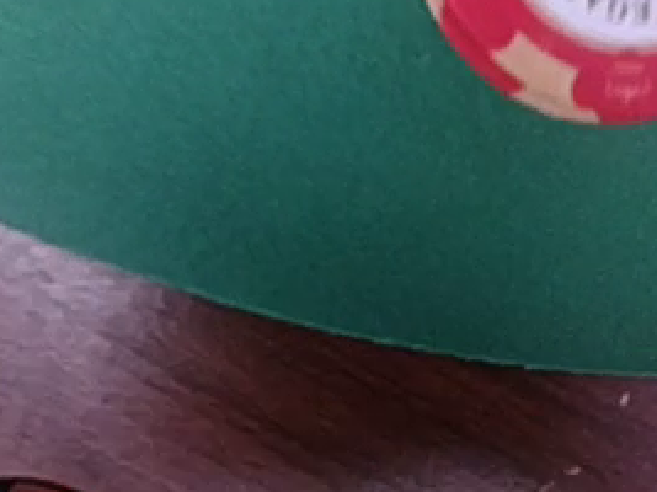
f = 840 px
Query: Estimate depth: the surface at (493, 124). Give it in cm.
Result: Estimated at 9.1 cm.
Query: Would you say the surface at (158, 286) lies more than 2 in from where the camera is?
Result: yep
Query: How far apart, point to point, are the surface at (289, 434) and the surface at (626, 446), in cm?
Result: Around 4.6 cm, point to point.
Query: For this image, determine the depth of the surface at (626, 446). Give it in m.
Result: Maybe 0.107 m.
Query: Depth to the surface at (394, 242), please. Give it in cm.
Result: 9.6 cm.
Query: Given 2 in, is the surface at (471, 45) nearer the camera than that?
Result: nope
